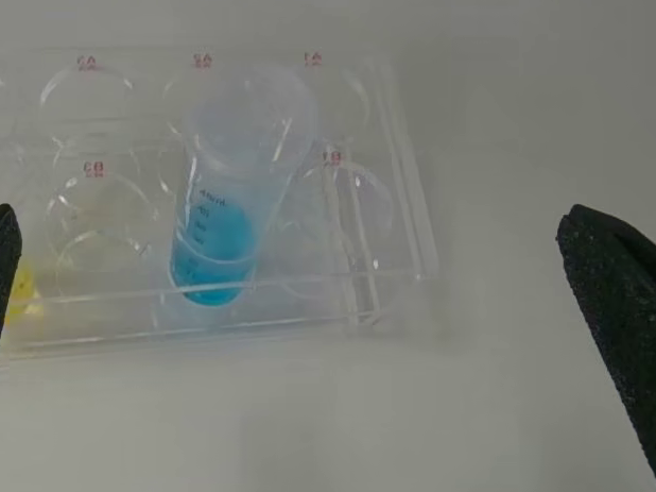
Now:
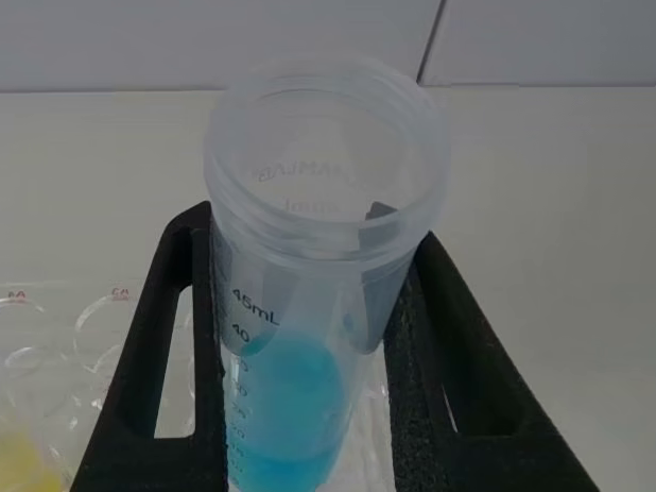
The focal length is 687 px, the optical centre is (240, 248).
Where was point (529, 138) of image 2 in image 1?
out of view
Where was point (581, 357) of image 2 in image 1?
[536, 149]
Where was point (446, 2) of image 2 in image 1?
out of view
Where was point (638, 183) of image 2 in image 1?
out of view
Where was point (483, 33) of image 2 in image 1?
out of view
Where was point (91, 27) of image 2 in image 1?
out of view
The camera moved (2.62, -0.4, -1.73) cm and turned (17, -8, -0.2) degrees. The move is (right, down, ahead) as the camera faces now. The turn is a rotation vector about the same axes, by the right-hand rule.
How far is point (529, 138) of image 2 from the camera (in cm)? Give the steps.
Same point in image 1: out of view, so can't triangulate
Depth ≈ 41.2 cm
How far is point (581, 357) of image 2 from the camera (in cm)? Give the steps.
Same point in image 1: (536, 149)
Lens distortion: small
With the camera's turn undone = (536, 149) rotated by (-17, 8, 0.2) degrees = (659, 356)
Parallax in x = 659 - 581 = 78 px
Pixels from centre = 659 - 240 = 419 px
Depth = (focal length × move right - pixels from centre × move ahead) / parallax = (687 × 2.62 - 419 × (-1.73)) / 78 = (1799.94 - (-724.87)) / 78 = 2524.81 / 78 = 32.4 cm
